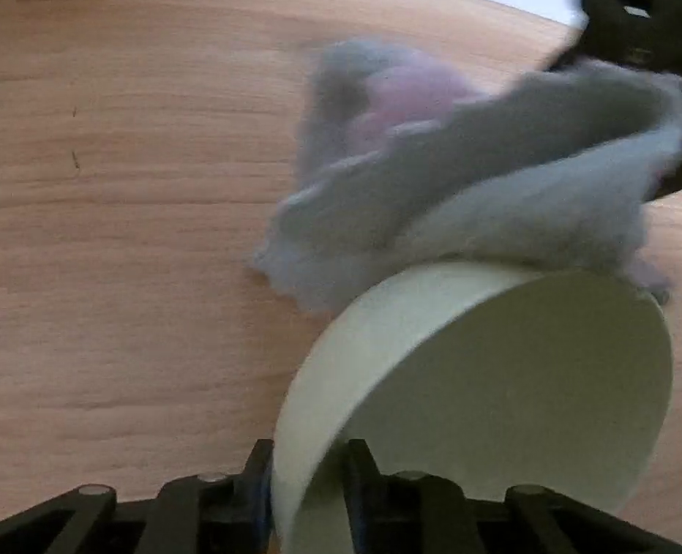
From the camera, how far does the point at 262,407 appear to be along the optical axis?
17.9cm

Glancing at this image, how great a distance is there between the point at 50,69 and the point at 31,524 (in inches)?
9.42

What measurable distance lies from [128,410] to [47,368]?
0.105 ft

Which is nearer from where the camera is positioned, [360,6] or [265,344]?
[265,344]

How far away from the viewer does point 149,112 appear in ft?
0.777

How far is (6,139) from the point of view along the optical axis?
0.672ft

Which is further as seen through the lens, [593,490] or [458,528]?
[593,490]

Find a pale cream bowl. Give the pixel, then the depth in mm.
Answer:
(503, 397), 157 mm

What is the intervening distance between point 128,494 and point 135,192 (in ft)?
0.395

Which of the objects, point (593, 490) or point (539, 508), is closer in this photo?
point (539, 508)

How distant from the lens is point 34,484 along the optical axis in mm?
140

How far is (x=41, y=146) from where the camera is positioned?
20.8 cm

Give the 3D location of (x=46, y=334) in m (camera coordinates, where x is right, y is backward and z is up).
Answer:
(-0.101, -0.168, -0.018)

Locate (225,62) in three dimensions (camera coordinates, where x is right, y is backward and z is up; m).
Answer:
(-0.061, -0.272, 0.116)

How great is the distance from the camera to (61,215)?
0.635ft

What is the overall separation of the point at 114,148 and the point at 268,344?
0.112 metres

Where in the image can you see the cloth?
(466, 192)

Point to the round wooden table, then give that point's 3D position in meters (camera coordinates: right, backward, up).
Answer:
(56, 287), at (-0.102, -0.178, -0.003)

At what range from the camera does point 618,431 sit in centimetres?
15.3

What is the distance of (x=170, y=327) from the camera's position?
18.4 centimetres
